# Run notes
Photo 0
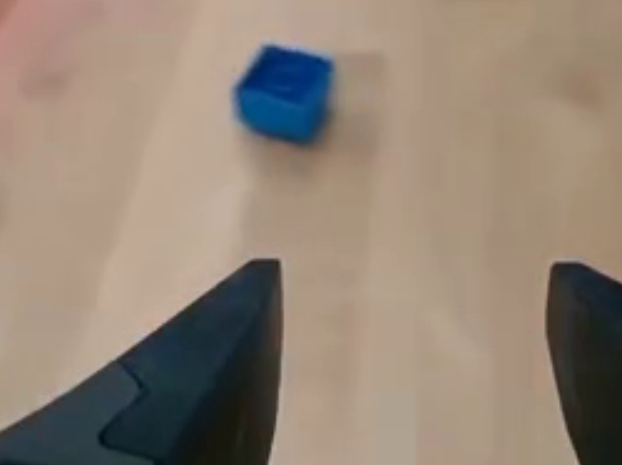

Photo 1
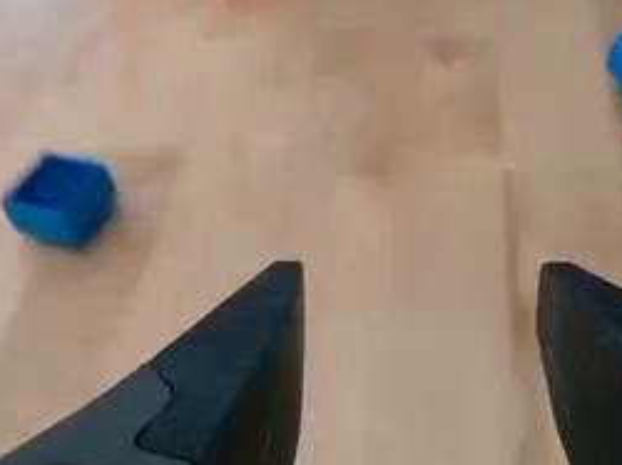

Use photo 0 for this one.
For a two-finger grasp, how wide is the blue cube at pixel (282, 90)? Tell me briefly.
Just about 3.9cm.

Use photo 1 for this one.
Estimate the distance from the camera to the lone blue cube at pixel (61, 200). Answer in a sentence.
Its depth is about 32.2cm.

